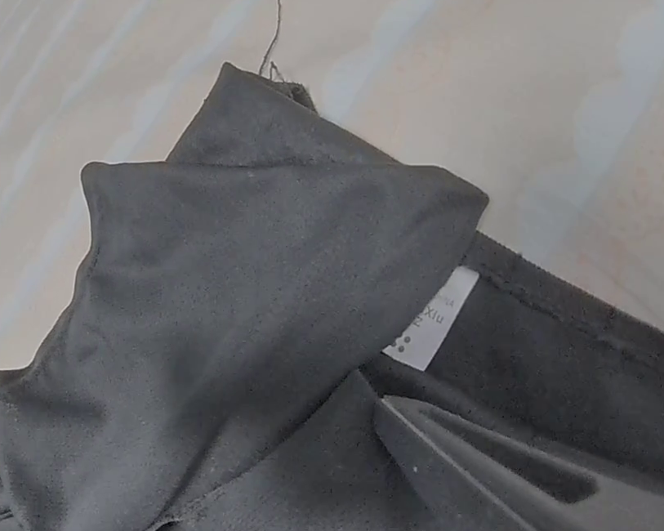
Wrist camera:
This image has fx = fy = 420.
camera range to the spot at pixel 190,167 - 149 millimeters
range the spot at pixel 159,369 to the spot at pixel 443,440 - 98 millimeters
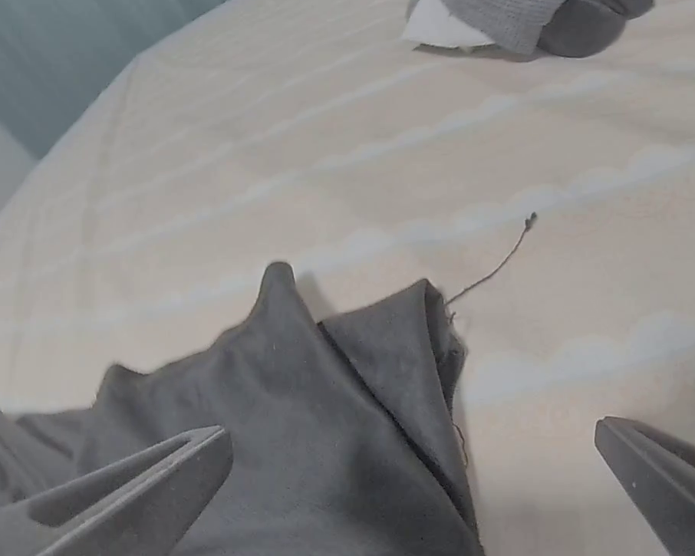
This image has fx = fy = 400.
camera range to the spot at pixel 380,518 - 125 millimeters
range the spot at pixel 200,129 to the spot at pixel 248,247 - 236 millimeters
